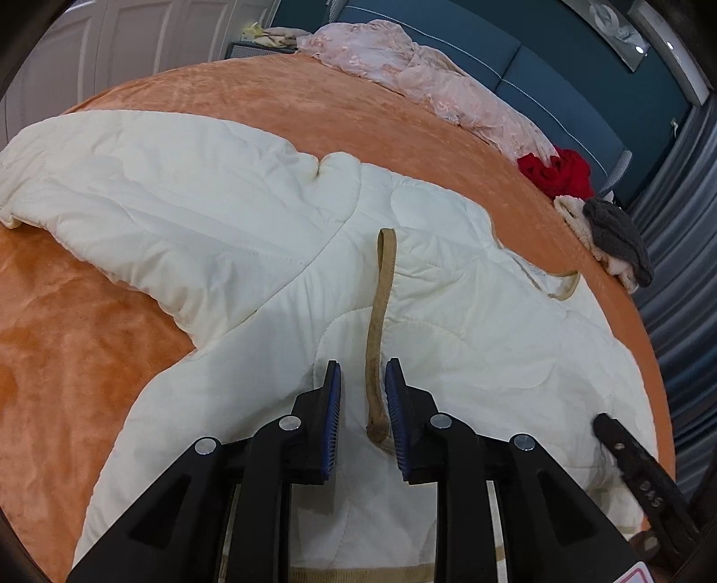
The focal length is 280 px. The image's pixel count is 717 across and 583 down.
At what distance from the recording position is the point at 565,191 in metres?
0.803

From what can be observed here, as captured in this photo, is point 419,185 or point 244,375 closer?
point 244,375

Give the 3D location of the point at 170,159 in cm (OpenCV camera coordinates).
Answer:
(-12.7, -9.4, 13.5)

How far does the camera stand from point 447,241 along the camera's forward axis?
19.6 cm

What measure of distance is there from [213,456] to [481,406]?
0.133 m

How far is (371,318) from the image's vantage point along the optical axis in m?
0.136

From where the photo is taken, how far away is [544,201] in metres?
0.716

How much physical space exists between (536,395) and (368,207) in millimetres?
173

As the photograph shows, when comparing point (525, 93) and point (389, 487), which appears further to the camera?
point (525, 93)

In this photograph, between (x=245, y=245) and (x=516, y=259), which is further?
(x=516, y=259)

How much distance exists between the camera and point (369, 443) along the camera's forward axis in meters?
0.109

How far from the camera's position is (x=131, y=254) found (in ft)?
0.271

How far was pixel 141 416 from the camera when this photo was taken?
0.072m

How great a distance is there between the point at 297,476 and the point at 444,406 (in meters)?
0.091

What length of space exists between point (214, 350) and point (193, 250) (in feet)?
0.140

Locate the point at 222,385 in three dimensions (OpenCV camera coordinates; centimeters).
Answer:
(-5.0, 3.1, 8.8)

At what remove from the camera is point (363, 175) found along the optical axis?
20.6 cm

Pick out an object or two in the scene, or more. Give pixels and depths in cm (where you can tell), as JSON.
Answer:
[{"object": "orange bed", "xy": [81, 359]}, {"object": "large cream quilted jacket", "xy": [251, 251], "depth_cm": 12.3}, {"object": "blue headboard", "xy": [544, 88]}, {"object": "red garment", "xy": [556, 173], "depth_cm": 80.9}, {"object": "pink garment", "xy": [430, 81], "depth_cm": 76.1}, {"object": "tan trim strip", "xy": [379, 323], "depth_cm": 13.4}]
